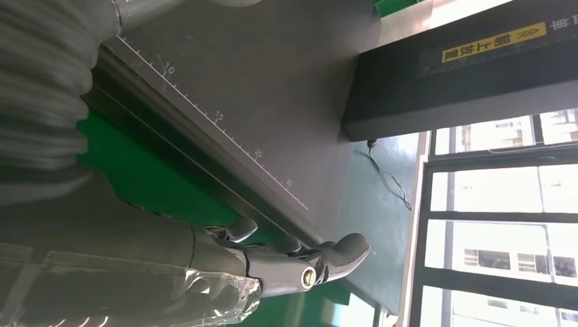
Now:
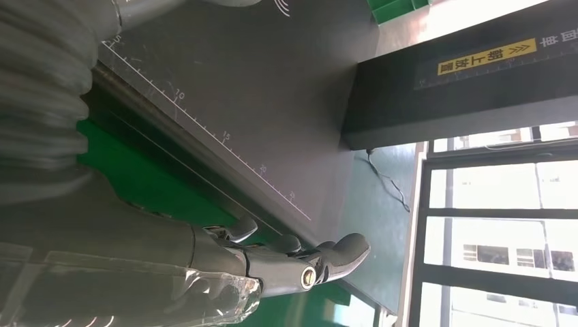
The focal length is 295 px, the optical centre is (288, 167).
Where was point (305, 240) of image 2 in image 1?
[303, 231]
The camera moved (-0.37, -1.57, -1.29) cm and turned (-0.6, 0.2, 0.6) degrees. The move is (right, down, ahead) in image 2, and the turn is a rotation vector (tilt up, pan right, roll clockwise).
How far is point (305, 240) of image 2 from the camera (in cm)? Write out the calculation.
Match in image 1: (303, 231)
Lens distortion: small
Without the rotation = (303, 231) rotated by (0.6, -0.2, -0.6) degrees = (303, 228)
Parallax in y = 228 - 240 = -12 px
Pixels from centre = 228 - 167 = 61 px
Depth = (focal length × move down - pixels from centre × move ahead) / parallax = (295 × (-1.57) - 61 × (-1.29)) / (-12) = (-463.15 - (-78.69)) / (-12) = -384.46 / (-12) = 32.0 cm
